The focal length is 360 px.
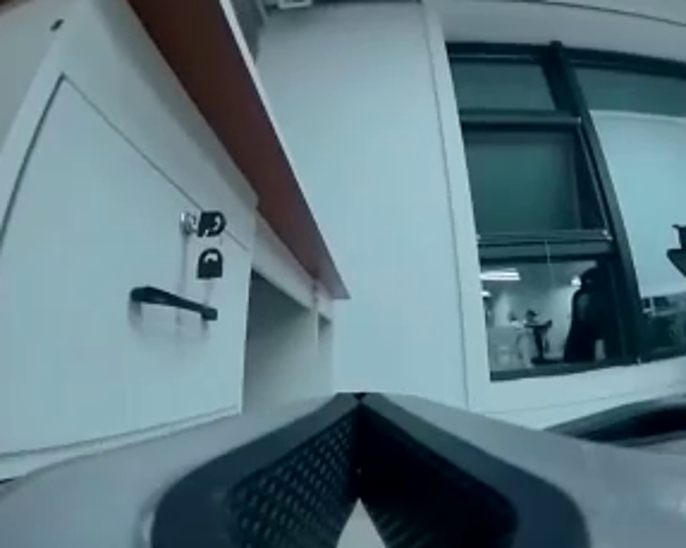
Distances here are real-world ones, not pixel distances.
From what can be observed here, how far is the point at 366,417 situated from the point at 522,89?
8.854ft

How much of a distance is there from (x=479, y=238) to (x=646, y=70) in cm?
218.7

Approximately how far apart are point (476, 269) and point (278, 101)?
1364 mm

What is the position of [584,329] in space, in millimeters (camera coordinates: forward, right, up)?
(1750, 1303, -334)

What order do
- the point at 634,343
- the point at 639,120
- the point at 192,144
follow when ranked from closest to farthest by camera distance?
the point at 192,144 < the point at 634,343 < the point at 639,120

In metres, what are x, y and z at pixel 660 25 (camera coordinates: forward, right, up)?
(1.726, 2.380, 1.767)

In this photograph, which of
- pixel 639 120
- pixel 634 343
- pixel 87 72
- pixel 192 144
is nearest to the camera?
pixel 87 72

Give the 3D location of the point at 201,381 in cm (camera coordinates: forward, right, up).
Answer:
(30.7, -12.3, -9.6)

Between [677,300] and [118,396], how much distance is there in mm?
2552

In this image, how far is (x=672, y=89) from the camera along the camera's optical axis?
200.0cm

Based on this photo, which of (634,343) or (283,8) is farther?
(283,8)

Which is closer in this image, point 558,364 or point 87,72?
point 87,72

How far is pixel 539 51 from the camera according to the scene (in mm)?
2129

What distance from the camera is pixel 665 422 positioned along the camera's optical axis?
0.114m

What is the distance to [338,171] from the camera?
1.700 metres

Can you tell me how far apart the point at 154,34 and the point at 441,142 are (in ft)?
5.551

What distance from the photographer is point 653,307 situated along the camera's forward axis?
1.674m

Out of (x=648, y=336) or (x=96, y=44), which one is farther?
(x=648, y=336)

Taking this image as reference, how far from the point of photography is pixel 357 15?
1.962 meters

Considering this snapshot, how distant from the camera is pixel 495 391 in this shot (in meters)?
1.387

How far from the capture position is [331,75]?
1850mm

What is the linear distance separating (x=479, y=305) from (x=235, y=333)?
1297 millimetres

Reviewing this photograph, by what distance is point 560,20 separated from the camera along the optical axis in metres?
1.884
